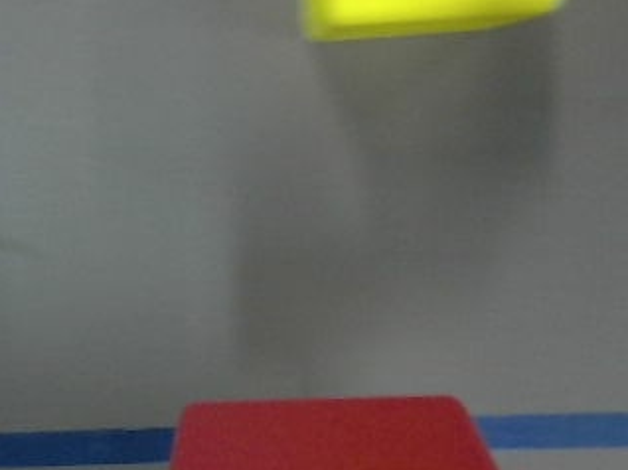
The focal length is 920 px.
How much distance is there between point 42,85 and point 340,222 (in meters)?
0.084

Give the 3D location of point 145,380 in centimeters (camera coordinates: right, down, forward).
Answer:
(-4.5, 3.8, 24.1)

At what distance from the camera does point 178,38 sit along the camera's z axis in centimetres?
23.0

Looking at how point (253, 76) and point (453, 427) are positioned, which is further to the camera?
point (253, 76)

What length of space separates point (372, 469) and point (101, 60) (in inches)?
5.30

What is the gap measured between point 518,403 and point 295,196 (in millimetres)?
83

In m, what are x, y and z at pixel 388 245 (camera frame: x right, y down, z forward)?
(0.019, 0.003, 0.243)

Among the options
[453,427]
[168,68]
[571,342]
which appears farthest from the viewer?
[571,342]

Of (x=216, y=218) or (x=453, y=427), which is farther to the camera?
(x=216, y=218)

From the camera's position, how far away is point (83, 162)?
0.759 feet

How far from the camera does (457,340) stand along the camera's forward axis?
0.815 ft

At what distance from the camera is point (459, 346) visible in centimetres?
24.9

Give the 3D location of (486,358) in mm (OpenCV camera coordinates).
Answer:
(46, 33, 250)

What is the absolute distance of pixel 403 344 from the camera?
9.73 inches

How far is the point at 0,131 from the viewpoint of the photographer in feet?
0.748

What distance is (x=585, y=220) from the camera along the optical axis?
248 millimetres

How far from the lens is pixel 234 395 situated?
244 mm

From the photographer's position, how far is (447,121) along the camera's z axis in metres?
0.240

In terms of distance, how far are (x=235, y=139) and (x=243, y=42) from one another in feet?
0.081

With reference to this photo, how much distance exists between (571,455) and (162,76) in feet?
0.491

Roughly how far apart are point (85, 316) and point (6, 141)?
5.0cm

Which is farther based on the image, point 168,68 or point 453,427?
point 168,68

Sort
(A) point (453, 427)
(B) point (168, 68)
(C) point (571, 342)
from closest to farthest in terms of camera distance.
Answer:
1. (A) point (453, 427)
2. (B) point (168, 68)
3. (C) point (571, 342)
